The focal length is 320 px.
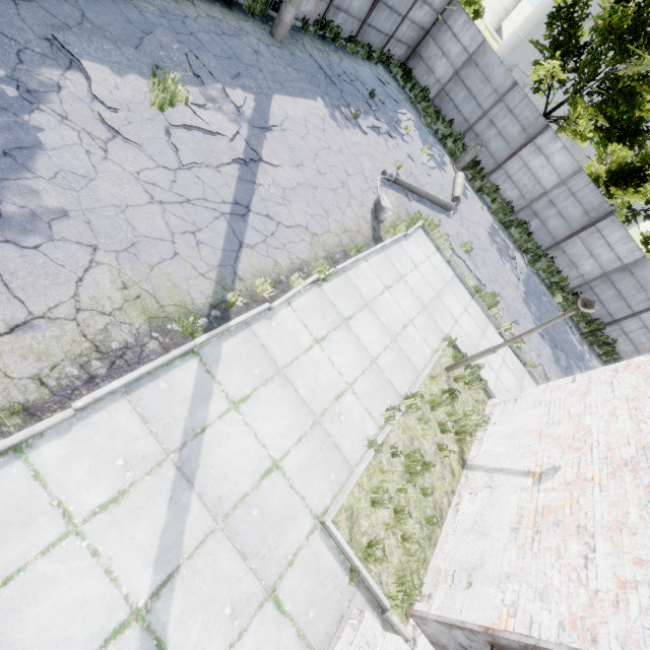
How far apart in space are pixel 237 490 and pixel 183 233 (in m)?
3.99

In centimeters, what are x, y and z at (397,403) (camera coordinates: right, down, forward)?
(147, 159, 656)

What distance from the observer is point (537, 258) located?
699 inches

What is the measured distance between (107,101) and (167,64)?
7.39ft

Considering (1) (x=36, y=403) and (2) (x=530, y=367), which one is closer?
(1) (x=36, y=403)

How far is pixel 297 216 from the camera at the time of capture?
7289mm

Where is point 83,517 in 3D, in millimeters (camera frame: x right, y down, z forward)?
(-2379, 1898, 3205)

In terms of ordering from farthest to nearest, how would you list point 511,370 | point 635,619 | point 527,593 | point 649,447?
point 511,370 → point 649,447 → point 527,593 → point 635,619

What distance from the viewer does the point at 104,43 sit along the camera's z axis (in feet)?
19.8

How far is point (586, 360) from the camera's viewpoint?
15.6 metres

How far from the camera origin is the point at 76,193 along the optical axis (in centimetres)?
457

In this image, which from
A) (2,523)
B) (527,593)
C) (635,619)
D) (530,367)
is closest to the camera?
(2,523)

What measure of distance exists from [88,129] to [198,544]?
6202 millimetres

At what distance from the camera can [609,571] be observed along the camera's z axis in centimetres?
370

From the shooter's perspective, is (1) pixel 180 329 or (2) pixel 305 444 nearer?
(1) pixel 180 329

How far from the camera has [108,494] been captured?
339cm

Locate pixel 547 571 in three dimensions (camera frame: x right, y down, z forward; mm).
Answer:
(2819, 3114, 4109)

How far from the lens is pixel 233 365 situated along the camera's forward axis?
4832mm

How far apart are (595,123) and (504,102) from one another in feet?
17.4

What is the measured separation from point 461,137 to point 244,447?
22.5 m

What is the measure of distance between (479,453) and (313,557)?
14.5 ft

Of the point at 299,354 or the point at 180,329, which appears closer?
the point at 180,329

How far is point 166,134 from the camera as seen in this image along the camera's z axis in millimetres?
6051
